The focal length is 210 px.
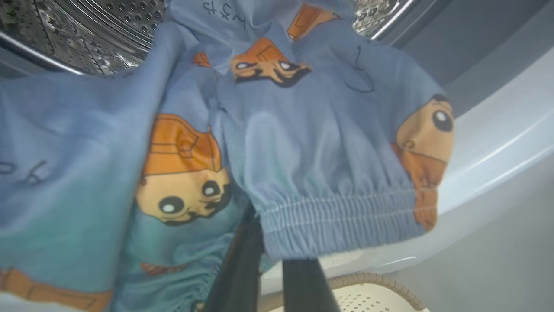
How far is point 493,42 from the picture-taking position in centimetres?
7.7

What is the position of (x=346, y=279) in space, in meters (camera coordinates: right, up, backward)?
(0.077, -0.123, -0.230)

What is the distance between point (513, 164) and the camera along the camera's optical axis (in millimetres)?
126

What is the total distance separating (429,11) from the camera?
107 mm

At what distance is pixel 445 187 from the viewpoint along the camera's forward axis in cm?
14.2

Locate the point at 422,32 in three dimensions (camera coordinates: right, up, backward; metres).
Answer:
(0.076, 0.070, -0.106)

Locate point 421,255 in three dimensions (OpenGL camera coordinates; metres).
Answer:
(0.214, -0.130, -0.306)

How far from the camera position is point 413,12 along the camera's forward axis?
11.6cm

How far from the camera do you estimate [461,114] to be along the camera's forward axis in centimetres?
10.2

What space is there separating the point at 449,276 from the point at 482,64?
0.415 metres

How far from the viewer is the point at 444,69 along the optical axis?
0.291 feet

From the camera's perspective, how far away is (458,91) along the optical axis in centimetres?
8.6

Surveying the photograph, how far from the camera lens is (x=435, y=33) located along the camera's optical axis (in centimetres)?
9.9
